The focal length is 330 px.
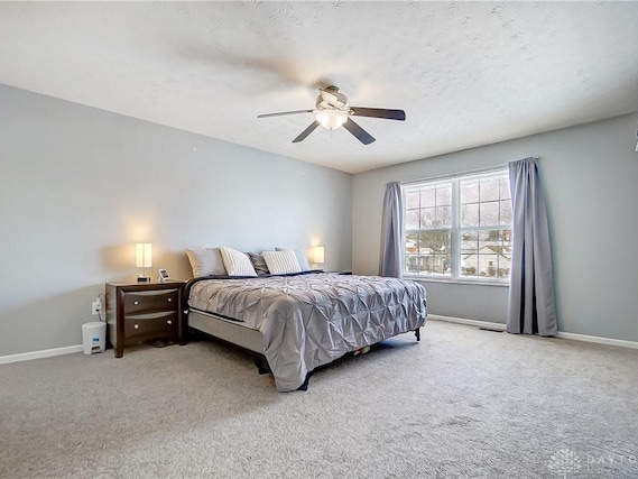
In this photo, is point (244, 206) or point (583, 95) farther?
point (244, 206)

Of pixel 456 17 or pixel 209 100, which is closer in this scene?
pixel 456 17

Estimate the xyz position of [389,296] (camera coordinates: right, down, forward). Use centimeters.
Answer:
(73, 59, 344)

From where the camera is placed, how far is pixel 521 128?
166 inches

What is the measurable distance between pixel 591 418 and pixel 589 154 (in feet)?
10.7

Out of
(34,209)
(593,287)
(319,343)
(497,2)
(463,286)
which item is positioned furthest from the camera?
(463,286)

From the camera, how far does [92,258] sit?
3567mm

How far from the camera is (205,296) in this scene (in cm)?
342

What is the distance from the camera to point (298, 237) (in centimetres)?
564

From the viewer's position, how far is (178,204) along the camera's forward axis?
4230mm

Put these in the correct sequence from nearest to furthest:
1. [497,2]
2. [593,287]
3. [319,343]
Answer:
[497,2], [319,343], [593,287]

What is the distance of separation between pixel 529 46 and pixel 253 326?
3.01m

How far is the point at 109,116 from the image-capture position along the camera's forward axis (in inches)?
146

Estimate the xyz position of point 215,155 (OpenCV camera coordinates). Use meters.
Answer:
(-1.44, -1.17, 4.60)

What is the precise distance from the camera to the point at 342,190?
21.1 feet

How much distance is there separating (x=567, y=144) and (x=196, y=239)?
16.0 feet

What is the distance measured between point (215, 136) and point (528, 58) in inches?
141

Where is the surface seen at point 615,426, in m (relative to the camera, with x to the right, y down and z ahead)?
(1.78, 1.13, 2.02)

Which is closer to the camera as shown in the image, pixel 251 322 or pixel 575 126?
pixel 251 322

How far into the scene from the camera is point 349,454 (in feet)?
5.64

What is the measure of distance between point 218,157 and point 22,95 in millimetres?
2071

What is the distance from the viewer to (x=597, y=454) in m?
1.75

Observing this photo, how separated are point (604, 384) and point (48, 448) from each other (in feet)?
12.5
